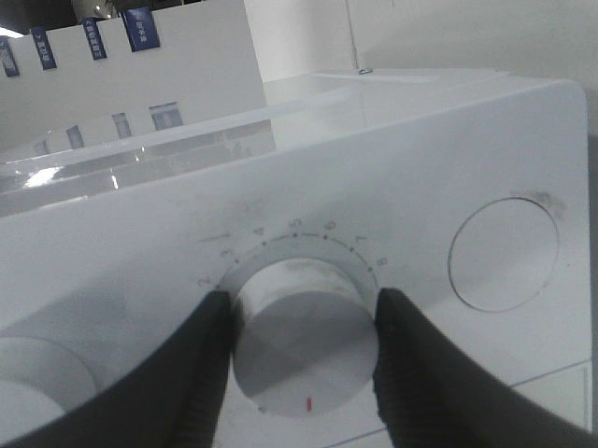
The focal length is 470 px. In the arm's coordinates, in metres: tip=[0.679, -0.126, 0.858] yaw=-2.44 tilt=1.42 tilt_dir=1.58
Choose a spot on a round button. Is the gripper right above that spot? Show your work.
Round button: pixel (505, 255)
Where the gripper would land: (299, 327)
Error right in the picture ≈ -0.007 m, ignoring height (the point only appears right of the landing spot because of the viewpoint)
Error up in the picture ≈ -0.008 m, ignoring height (the point only appears above the landing spot because of the viewpoint)
Picture right, in the arm's axes = (cos(yaw), sin(yaw)) = (cos(-2.44), sin(-2.44)) = (-0.764, -0.645)
Picture up, in the arm's axes = (-sin(yaw), cos(yaw)) = (0.645, -0.764)
Move = error right * picture right + error up * picture up = -0.007 * (-0.764, -0.645) + (-0.008) * (0.645, -0.764) = (0.000, 0.011) m
Goal = tip + move = (0.679, -0.126) + (0.000, 0.011) = (0.679, -0.115) m
Distance to move = sqrt(0.000^2 + 0.011^2) = 0.011 m
Lined up (within 0.02 m)? 0.011 < 0.02, so yes
